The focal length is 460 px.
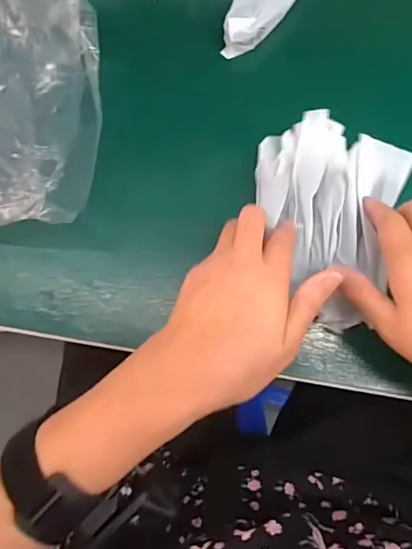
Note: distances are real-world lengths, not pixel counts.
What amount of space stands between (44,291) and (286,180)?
8.41 inches

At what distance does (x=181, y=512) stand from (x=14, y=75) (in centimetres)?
34.0

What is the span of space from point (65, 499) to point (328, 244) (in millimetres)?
228

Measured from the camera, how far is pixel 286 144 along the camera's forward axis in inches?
14.78

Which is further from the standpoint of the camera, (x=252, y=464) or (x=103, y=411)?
(x=252, y=464)

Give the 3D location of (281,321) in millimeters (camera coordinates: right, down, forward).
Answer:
(47, 27, 284)

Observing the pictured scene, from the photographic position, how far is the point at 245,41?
0.392 m

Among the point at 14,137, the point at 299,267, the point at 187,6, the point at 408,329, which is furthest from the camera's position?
the point at 187,6

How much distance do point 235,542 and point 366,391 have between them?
0.153m

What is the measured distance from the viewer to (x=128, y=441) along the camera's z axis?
27.7 cm

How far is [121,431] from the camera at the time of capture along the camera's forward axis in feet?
0.905

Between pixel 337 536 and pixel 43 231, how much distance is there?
333mm

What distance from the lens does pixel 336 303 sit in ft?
1.134

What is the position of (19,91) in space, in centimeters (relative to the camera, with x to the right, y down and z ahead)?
(-12.8, -12.9, 32.6)

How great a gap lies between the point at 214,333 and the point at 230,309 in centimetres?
1.6

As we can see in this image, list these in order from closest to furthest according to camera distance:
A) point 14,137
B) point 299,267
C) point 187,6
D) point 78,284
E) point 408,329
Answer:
point 408,329, point 14,137, point 299,267, point 78,284, point 187,6

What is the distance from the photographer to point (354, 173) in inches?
13.59

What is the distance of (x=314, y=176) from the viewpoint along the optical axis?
0.347 m

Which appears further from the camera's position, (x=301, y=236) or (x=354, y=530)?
(x=301, y=236)

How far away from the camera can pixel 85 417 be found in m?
0.289

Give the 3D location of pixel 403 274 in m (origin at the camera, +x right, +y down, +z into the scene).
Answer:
(0.123, -0.001, 0.277)

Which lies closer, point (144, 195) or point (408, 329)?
point (408, 329)

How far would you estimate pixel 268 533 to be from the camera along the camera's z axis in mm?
269
